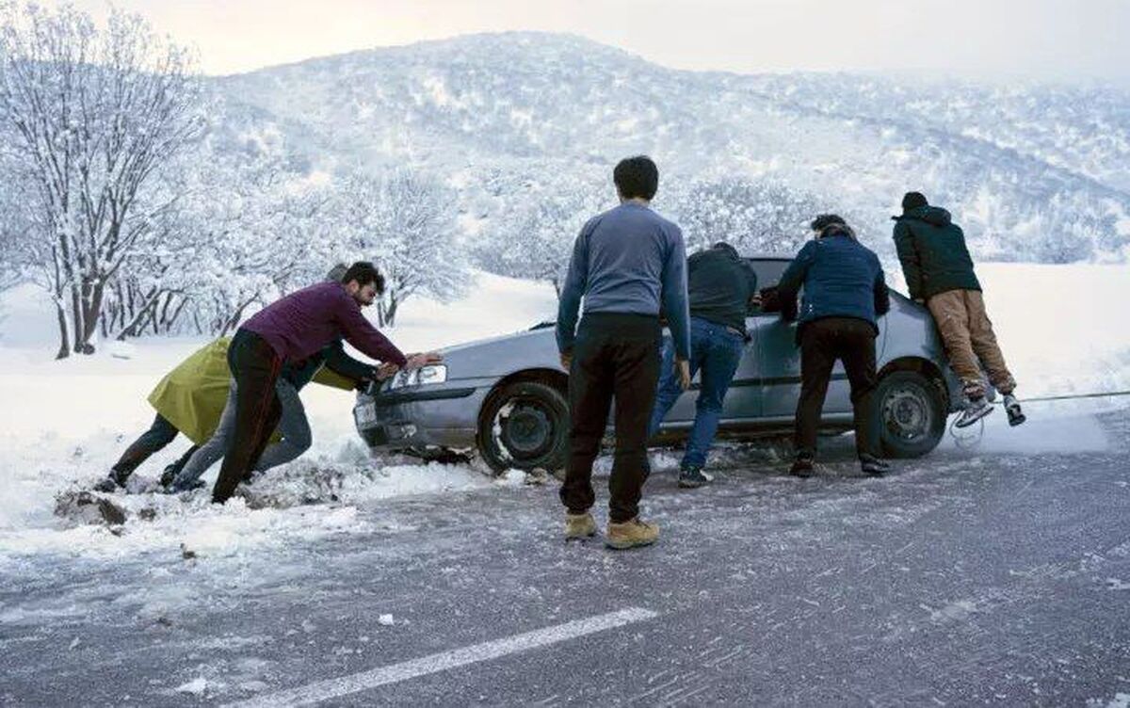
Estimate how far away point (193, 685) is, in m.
2.74
